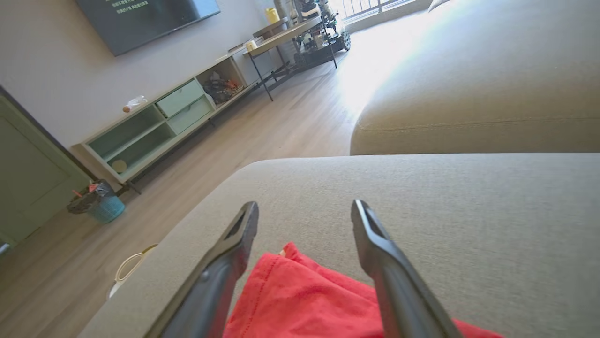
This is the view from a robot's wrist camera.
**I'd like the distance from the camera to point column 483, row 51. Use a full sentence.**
The range from the camera to point column 483, row 51 is 1.6 ft.

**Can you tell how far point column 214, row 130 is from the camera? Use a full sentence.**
The range from the camera to point column 214, row 130 is 7.5 ft.

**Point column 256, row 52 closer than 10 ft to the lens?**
yes

